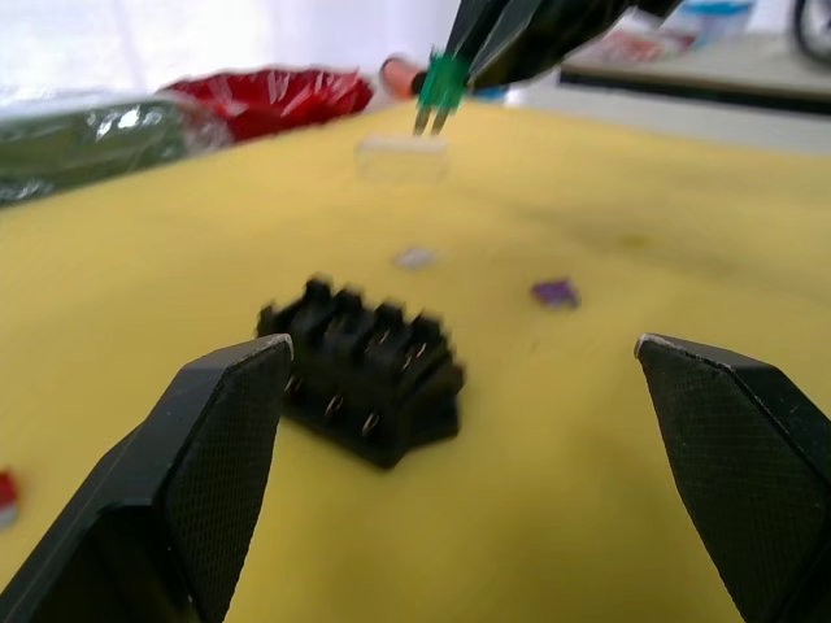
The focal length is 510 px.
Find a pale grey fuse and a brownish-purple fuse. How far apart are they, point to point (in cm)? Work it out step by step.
Pale grey fuse: at (416, 258), depth: about 28.0 cm
Brownish-purple fuse: at (553, 292), depth: about 24.5 cm
Difference in the image plane: about 6.9 cm
Depth difference = 28.0 - 24.5 = 3.5 cm
Distance = sqrt(difference in the image plane^2 + depth difference^2) = sqrt(6.9^2 + 3.5^2) = 7.7 cm
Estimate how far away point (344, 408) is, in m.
0.17
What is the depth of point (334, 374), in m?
0.17
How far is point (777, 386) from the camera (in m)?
0.07
